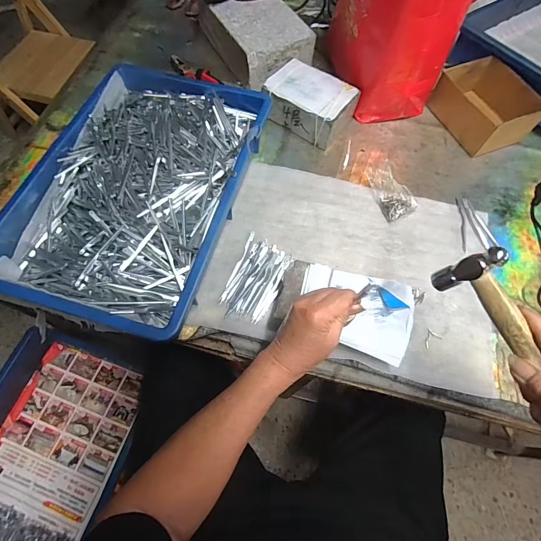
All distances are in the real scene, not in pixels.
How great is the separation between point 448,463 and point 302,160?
834mm

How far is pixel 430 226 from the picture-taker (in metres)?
0.53

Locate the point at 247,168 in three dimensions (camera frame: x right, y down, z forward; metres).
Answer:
(-0.040, -0.175, 0.558)

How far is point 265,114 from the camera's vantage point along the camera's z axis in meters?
0.51

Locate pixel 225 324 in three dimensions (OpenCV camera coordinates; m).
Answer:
(-0.062, 0.073, 0.441)

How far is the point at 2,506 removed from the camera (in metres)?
0.54

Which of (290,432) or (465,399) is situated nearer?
(465,399)

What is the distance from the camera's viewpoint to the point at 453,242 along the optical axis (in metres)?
0.51

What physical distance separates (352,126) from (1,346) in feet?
3.48

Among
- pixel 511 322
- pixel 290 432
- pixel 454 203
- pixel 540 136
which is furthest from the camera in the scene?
pixel 290 432

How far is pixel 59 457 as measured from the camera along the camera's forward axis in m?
0.58

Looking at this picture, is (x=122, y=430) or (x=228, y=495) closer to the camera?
(x=228, y=495)

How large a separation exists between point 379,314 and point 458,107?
416mm

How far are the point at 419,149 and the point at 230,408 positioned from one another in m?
0.54

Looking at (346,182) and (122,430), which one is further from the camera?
(122,430)

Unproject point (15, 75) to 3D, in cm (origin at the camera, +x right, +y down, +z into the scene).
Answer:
(-73.5, -56.1, 91.8)

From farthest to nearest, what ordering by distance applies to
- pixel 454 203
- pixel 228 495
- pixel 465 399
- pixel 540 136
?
pixel 540 136 → pixel 454 203 → pixel 465 399 → pixel 228 495

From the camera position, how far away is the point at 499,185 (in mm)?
565

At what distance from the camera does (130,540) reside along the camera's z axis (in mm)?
255

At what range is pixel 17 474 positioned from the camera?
1.852 ft

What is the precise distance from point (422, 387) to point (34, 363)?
0.69 m

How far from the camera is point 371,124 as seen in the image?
61.0 centimetres

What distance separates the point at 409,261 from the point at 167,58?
61.9 cm
